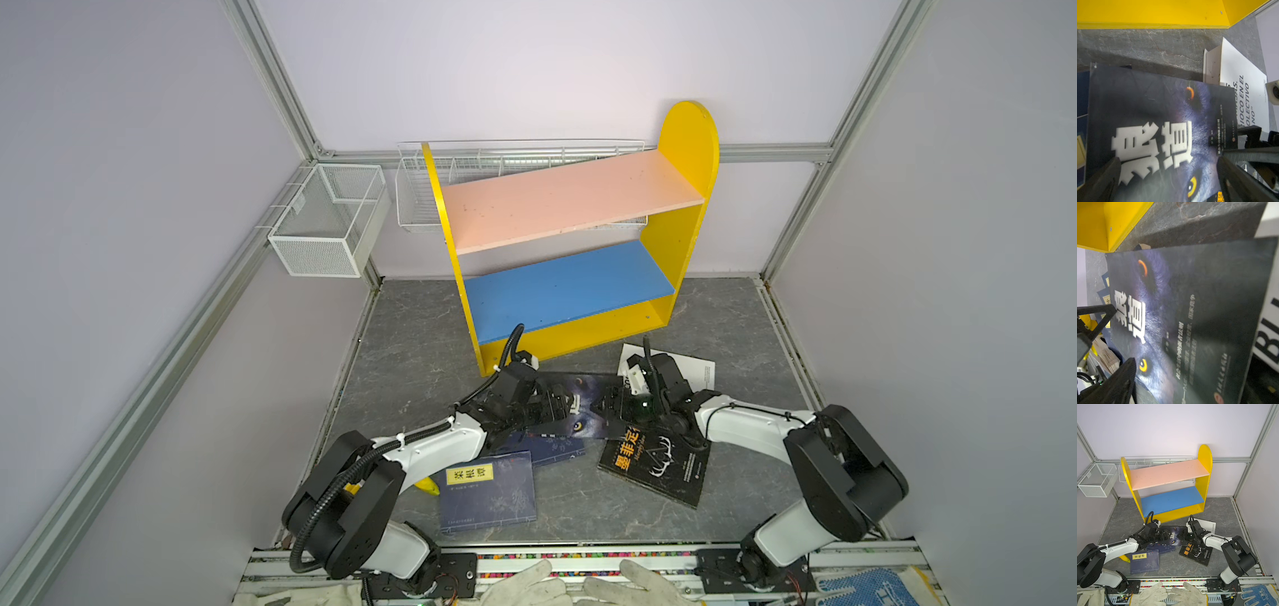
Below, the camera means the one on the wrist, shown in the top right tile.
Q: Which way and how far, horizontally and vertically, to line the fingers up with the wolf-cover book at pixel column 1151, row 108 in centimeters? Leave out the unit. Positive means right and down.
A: -1.4, -2.8
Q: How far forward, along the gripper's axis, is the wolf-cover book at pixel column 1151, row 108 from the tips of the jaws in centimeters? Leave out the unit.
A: 3.9
